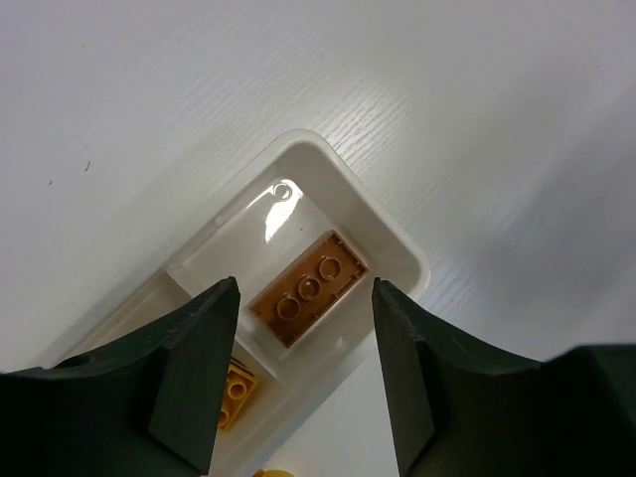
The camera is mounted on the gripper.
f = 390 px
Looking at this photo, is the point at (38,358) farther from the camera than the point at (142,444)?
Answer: Yes.
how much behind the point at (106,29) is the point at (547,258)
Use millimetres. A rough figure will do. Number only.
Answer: 58
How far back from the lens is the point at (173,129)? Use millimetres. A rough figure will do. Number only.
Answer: 213
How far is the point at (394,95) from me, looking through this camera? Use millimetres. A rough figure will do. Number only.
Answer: 239
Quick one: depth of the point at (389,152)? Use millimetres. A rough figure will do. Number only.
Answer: 239
